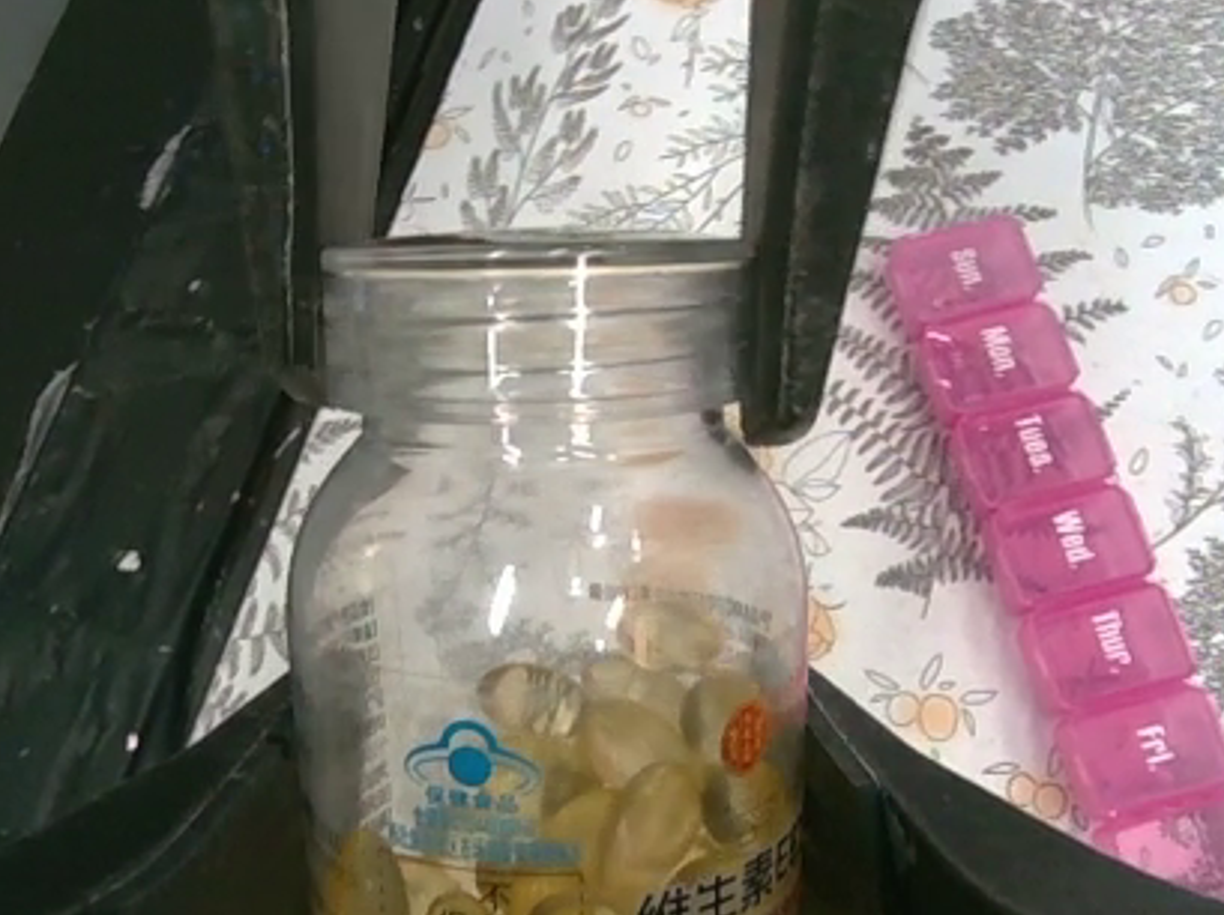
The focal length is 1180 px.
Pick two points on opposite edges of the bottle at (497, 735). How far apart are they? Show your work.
Physical span: about 4.7 cm
Edges: (300, 735), (800, 735)
Span in pixels = 800 - 300 = 500 px
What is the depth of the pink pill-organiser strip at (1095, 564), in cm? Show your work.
Physical span: about 4.2 cm
Edges: (1002, 600), (1151, 544)
Span in pixels = sqrt((1151 - 1002)^2 + (600 - 544)^2) = 159 px
Depth = focal length * physical span / span in pixels = 1180 * 4.2 / 159 = 31.2 cm
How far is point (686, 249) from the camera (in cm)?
9.9
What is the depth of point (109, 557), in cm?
34.2
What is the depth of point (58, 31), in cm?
39.1
